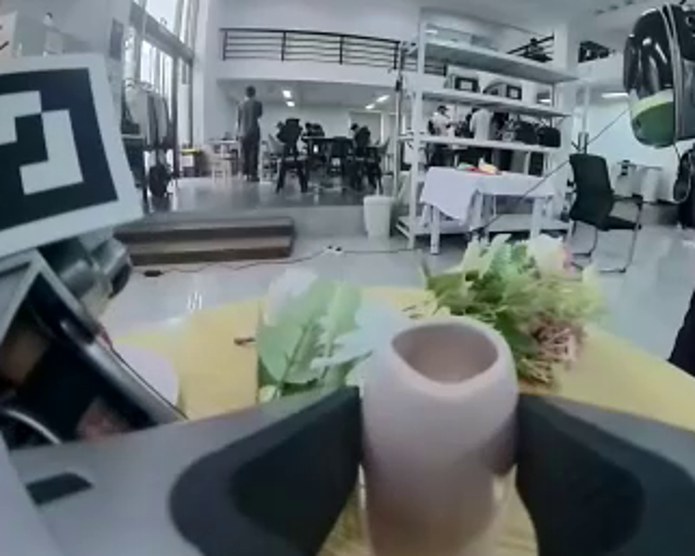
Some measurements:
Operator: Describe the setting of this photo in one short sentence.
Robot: It is a large, bright indoor room with white walls and a shiny floor.
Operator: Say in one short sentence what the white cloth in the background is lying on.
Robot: The white cloth is on a table in front of the white shelves.
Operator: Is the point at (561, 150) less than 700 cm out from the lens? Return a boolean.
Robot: true
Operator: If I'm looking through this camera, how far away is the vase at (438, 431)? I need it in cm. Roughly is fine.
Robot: 8 cm
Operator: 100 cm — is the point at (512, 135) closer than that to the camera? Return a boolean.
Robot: false
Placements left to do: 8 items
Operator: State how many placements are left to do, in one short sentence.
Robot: There are 8 items left to place.
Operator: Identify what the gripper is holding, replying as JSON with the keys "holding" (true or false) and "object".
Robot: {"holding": true, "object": "pale pink vase"}
